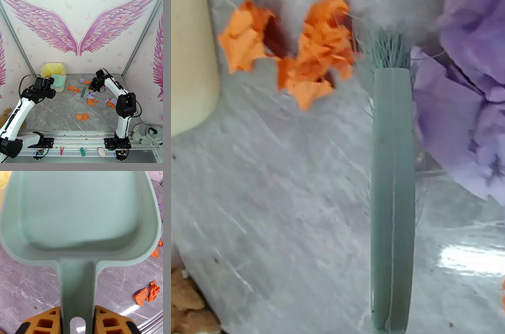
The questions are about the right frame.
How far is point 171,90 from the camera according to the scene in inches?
11.90

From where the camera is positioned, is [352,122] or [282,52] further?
[282,52]

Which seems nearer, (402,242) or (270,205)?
(402,242)

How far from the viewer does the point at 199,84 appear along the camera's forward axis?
325 mm

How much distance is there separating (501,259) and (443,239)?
0.04 meters

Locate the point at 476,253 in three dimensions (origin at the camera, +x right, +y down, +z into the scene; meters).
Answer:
(0.085, 0.054, 0.211)

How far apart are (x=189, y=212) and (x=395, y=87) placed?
0.52 metres

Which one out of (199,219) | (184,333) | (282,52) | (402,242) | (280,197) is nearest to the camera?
(402,242)

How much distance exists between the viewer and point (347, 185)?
0.883 feet

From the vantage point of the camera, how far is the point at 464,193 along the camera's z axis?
0.20 m

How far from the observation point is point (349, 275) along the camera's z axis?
0.30 m

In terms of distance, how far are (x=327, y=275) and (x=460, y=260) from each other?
0.472 ft

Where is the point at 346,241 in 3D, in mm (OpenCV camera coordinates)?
(6, 60, 291)

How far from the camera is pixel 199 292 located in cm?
66.3

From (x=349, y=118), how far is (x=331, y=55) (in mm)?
46

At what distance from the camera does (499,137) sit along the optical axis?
6.20 inches

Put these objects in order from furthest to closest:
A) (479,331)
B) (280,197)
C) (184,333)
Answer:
(184,333) > (280,197) > (479,331)

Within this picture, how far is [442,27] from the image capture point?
0.551 ft

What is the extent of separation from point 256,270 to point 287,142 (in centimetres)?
20.4

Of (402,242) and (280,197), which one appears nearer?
(402,242)

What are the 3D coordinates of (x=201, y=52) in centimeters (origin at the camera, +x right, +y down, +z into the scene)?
(-13.5, -11.1, 32.1)

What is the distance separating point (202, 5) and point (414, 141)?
0.33 meters

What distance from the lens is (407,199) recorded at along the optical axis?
0.08 meters
